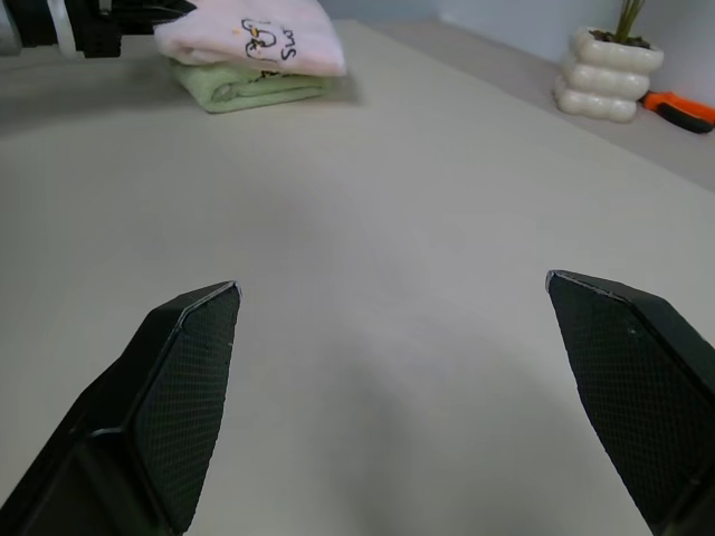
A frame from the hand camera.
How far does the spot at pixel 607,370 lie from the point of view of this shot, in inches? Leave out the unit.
3.1
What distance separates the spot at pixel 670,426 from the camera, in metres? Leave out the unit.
0.062
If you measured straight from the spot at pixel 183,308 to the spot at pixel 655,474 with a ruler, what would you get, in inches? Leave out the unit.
3.1
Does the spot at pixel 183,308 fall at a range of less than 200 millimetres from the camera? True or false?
True
